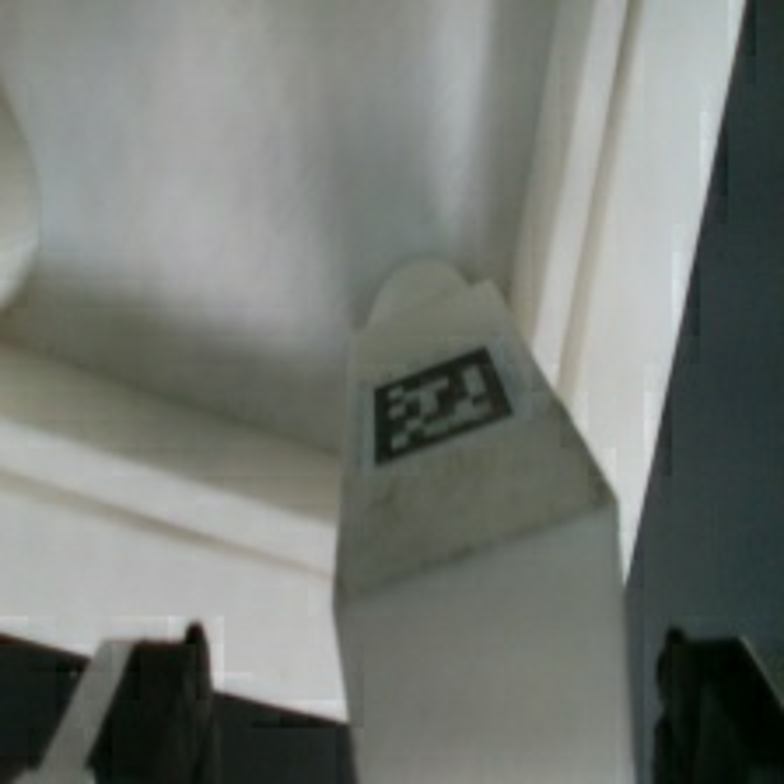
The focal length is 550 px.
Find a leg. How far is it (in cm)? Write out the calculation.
Location: (449, 526)
Edge pixels: (342, 535), (614, 517)
Size in the image = √((614 − 342)² + (535 − 517)²) = 273 px
Actual size ≈ 3.0 cm
Distance from the camera = focal length × actual size / size in the image = 550 × 3.0 / 273 = 6.0 cm
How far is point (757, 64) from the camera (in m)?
0.14
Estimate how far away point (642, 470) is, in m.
0.12
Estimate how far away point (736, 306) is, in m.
0.15
